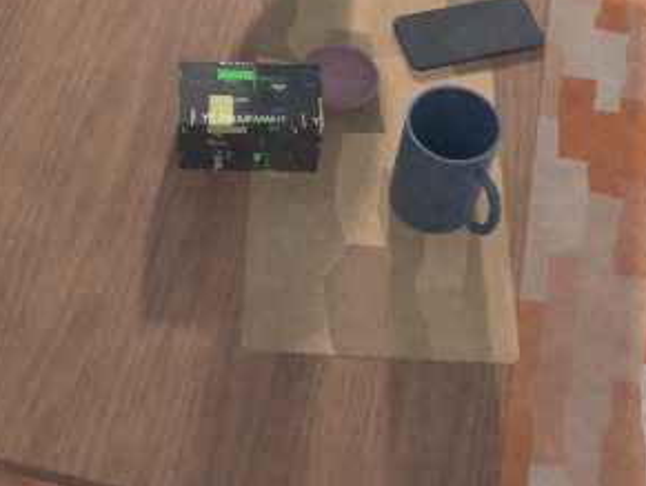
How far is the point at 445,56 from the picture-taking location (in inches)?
44.42

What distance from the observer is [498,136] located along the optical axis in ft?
3.13

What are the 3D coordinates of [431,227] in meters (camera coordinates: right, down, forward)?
(0.096, -0.014, 1.026)

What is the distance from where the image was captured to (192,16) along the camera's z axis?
3.734 feet

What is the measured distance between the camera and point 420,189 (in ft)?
3.23

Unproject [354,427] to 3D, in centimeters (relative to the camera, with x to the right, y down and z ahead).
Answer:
(2.4, 14.7, 93.9)

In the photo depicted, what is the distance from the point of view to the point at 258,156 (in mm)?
1030

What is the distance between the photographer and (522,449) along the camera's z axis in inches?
68.87

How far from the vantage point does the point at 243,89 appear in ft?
3.31

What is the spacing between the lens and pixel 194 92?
100.2 centimetres

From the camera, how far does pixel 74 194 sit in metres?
1.02
